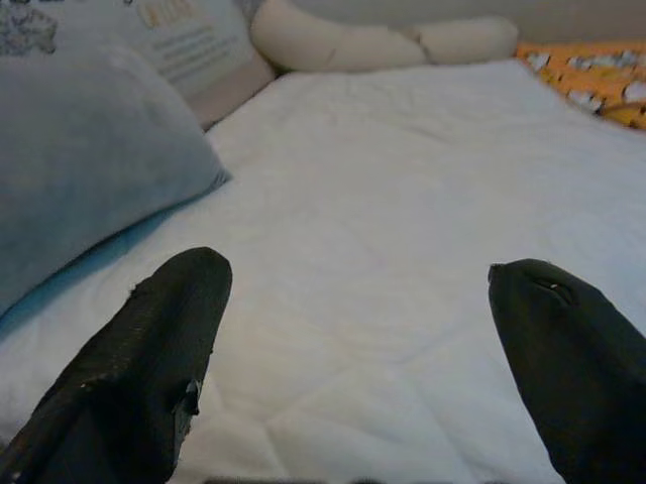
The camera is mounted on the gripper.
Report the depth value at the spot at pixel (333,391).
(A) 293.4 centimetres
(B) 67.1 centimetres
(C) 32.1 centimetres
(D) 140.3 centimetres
(C)
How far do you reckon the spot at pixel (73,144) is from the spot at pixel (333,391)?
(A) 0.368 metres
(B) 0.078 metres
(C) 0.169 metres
(A)
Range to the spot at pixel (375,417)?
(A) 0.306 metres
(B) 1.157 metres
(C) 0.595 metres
(A)
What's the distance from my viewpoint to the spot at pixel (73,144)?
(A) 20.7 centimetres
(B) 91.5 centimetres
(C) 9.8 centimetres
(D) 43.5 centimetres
(D)
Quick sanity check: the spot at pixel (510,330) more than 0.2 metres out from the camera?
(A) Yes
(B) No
(B)
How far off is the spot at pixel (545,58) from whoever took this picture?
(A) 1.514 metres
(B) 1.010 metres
(B)
